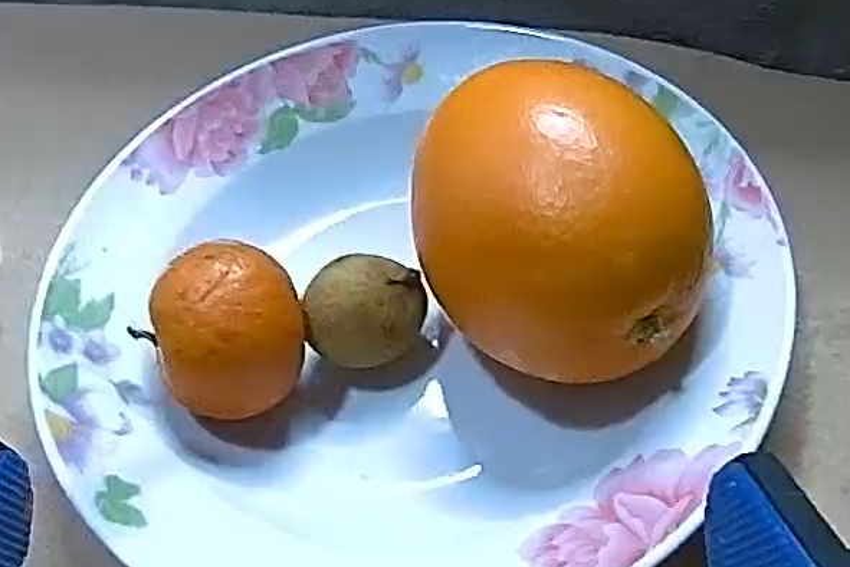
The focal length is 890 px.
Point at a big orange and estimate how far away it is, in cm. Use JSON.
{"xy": [560, 207], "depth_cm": 16.3}
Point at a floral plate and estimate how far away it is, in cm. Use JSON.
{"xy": [440, 500], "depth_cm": 18.2}
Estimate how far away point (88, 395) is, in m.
0.19
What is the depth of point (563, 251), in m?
0.16
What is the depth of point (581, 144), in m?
0.17
